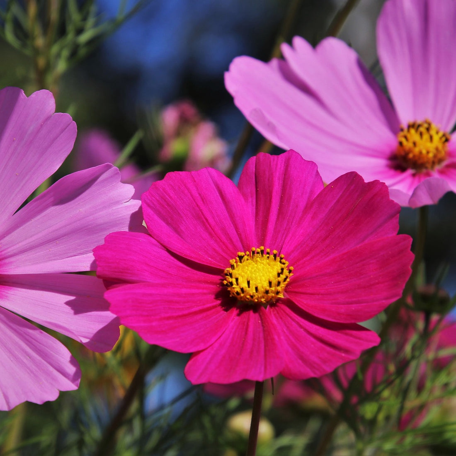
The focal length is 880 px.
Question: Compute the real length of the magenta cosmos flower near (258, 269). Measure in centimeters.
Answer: It's 6.5 cm long.

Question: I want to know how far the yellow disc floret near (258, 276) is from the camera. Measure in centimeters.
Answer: Depth: 18.9 cm.

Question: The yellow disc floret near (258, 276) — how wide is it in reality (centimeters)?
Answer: Approximately 1.5 cm.

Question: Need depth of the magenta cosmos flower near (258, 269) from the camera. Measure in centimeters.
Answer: The magenta cosmos flower near (258, 269) sits about 19.1 cm away.

